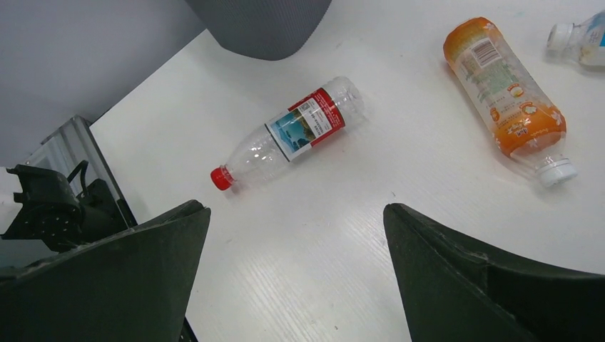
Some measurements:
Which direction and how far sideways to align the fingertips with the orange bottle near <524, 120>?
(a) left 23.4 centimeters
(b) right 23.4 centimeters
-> b
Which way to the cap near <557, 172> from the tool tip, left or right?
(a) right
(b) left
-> a
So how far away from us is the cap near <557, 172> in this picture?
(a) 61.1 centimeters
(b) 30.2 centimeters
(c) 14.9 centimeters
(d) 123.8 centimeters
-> b
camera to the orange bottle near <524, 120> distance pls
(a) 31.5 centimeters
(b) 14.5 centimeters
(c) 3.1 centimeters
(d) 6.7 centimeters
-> a
